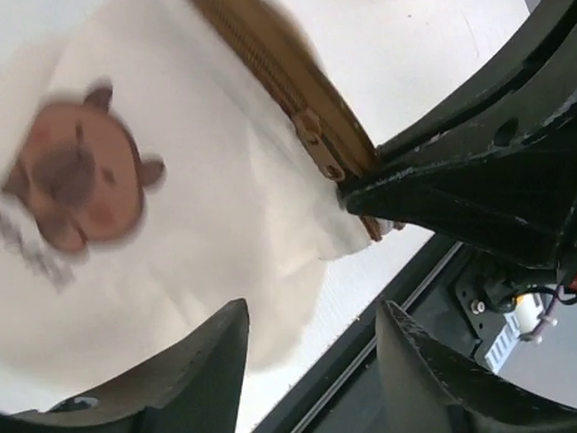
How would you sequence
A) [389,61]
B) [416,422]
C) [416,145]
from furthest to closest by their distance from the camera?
[389,61] > [416,145] > [416,422]

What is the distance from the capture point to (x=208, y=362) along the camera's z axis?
0.314 ft

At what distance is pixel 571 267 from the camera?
0.497 ft

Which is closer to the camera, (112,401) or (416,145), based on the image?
(112,401)

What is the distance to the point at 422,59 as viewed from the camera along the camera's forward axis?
49.2 cm

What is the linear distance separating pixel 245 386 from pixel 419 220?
20.5 centimetres

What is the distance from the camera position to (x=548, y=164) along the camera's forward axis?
0.131 m

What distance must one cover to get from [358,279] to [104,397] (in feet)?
1.096

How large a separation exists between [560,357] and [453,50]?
383 mm

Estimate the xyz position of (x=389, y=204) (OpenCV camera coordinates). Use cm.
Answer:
(3.6, -0.4, 17.5)

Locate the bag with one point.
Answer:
(177, 232)

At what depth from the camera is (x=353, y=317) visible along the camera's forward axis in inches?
15.29

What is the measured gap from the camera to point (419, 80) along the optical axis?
0.485 m

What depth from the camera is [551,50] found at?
5.42 inches

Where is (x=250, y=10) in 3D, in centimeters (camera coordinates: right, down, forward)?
(-1.3, -6.6, 16.4)

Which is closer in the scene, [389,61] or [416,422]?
[416,422]

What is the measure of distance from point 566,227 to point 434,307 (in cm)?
31.1

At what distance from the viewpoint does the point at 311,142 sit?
17.5 cm
